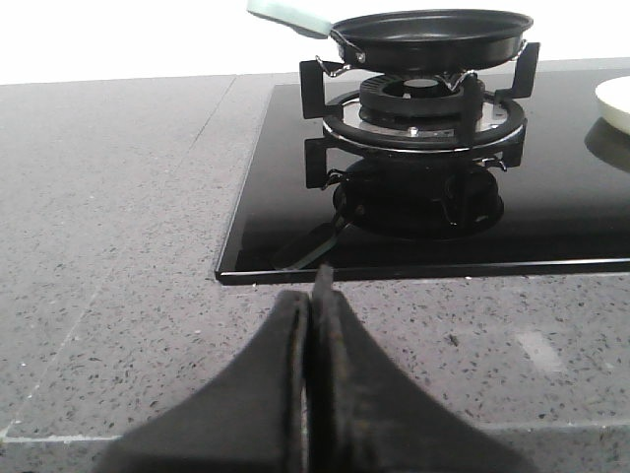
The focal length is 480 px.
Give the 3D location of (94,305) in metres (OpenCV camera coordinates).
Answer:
(-0.107, 0.044, 0.236)

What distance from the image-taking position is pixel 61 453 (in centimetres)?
16.7

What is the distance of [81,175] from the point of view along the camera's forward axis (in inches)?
15.18

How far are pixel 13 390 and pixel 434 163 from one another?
291 millimetres

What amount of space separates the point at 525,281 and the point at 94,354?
201 mm

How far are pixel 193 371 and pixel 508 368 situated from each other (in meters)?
0.124

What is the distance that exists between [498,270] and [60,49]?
677mm

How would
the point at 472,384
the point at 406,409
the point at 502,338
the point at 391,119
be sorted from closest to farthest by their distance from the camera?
the point at 406,409
the point at 472,384
the point at 502,338
the point at 391,119

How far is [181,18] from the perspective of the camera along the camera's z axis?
0.664 meters

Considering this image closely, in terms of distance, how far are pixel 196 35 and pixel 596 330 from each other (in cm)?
62.4

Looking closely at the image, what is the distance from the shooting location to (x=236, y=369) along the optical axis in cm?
8.1

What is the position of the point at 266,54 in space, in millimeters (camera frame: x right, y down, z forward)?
(-71, -228, 690)

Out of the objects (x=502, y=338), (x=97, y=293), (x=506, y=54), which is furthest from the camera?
(x=506, y=54)

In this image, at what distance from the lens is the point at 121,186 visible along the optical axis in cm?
36.3

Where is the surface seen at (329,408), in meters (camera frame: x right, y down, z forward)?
(0.002, 0.032, 0.079)

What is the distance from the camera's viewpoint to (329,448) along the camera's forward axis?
77 mm

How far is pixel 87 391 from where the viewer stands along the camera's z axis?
0.619 feet

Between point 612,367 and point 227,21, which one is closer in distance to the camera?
point 612,367

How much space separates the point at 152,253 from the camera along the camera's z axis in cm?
27.7

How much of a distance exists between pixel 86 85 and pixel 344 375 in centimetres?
70.8

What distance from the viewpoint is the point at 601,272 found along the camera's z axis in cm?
24.3

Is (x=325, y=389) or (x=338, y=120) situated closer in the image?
(x=325, y=389)

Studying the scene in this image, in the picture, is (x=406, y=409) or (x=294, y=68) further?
(x=294, y=68)
